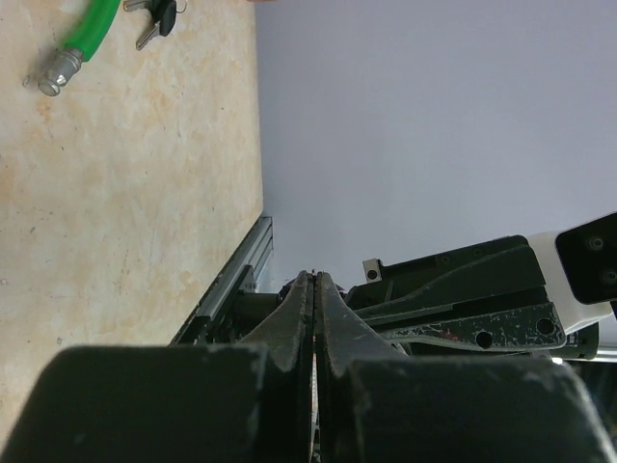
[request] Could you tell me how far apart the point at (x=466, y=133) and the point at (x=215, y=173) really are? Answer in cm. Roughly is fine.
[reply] Around 51 cm.
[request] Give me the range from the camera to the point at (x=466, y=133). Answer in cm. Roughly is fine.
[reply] The depth is 73 cm.
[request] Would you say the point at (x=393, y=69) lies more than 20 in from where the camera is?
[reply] Yes.
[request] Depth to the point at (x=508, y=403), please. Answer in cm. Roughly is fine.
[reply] The camera is 3 cm from the point at (x=508, y=403).
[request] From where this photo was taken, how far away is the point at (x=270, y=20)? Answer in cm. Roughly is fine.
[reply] Roughly 68 cm from the viewpoint.
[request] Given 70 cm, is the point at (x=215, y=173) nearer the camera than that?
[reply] Yes.
